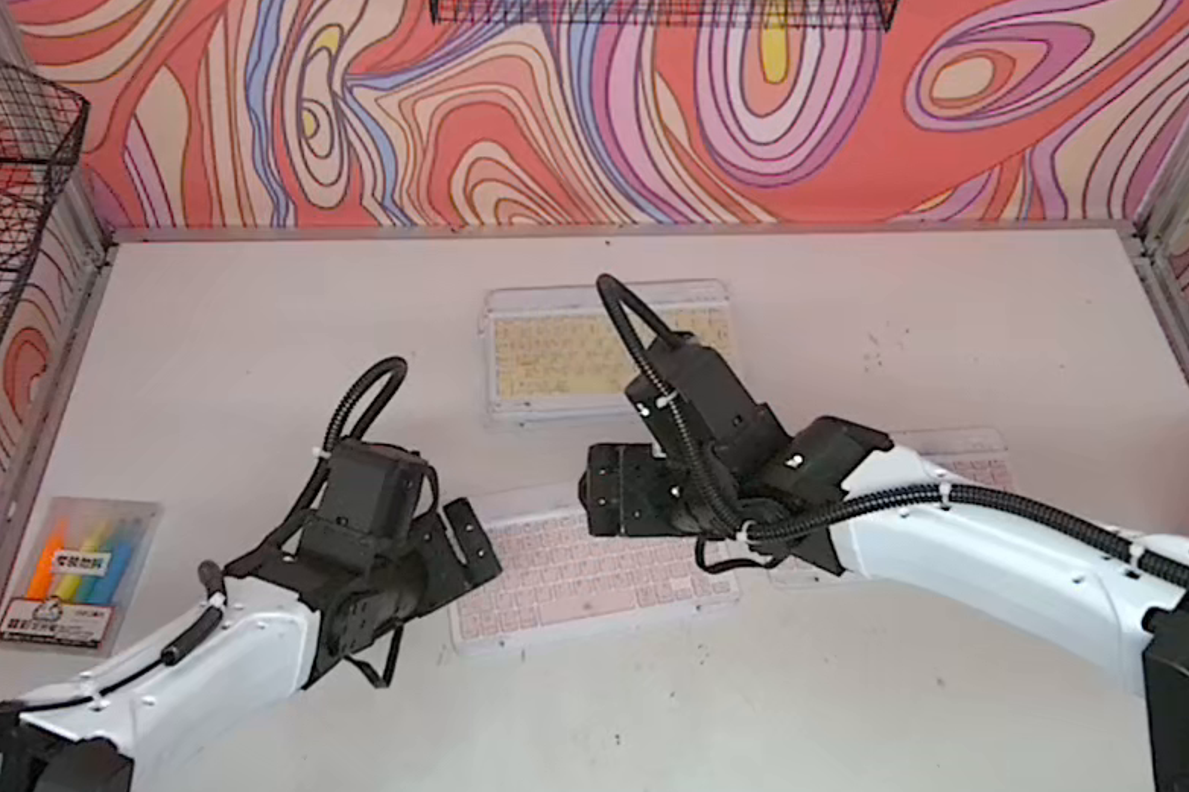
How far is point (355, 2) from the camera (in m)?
1.05
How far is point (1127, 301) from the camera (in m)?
1.18
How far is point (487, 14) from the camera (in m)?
1.07
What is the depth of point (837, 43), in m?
1.09
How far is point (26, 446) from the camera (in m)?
1.12
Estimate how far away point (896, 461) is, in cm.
61.5
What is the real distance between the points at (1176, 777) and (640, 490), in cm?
37.8
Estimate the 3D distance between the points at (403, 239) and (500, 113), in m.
0.20
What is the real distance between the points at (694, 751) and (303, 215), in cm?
71.5
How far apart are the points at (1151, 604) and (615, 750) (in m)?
0.50
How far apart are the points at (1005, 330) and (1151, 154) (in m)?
0.27
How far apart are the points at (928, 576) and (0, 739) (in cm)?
44.1
